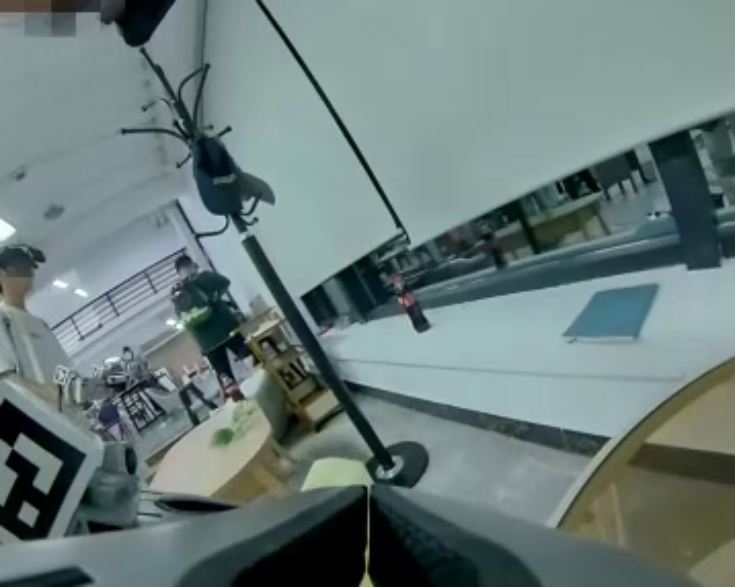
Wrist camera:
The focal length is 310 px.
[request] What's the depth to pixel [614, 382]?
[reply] around 50.5 cm
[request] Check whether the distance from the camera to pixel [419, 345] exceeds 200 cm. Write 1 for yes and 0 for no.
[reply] 0
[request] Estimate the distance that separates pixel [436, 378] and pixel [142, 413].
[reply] around 476.9 cm
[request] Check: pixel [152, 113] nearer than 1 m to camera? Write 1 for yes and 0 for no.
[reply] 0
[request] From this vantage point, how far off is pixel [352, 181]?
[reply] around 123.4 cm
